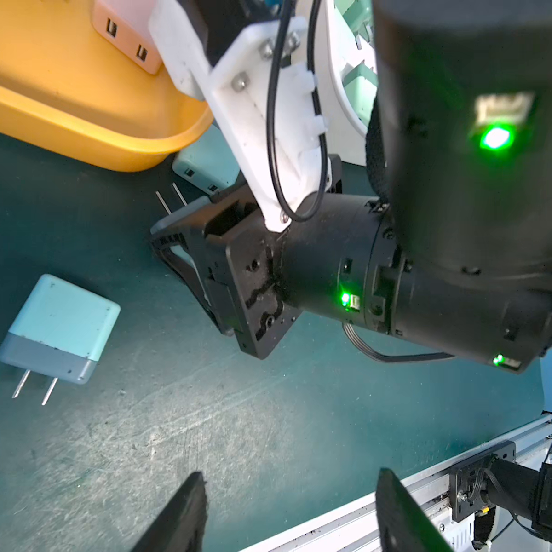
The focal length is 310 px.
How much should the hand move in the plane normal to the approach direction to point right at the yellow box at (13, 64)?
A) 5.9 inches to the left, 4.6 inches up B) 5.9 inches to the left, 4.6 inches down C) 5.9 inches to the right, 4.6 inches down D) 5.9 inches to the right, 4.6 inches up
A
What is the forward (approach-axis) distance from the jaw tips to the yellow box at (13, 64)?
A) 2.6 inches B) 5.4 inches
B
